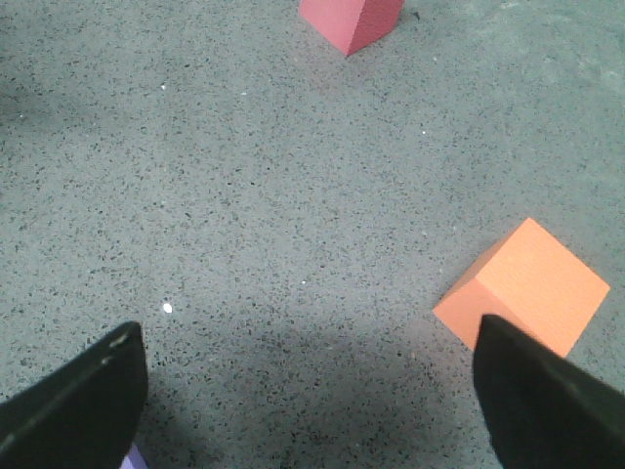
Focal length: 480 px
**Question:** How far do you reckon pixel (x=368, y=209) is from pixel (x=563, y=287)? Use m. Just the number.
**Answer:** 0.13

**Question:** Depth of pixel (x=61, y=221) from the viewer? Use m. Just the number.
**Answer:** 0.30

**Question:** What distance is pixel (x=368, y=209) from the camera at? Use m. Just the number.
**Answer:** 0.34

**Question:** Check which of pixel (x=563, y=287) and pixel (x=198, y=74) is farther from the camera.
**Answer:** pixel (x=198, y=74)

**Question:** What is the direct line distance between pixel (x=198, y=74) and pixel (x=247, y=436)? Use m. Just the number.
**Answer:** 0.26

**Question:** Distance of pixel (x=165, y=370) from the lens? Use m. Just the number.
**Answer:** 0.27

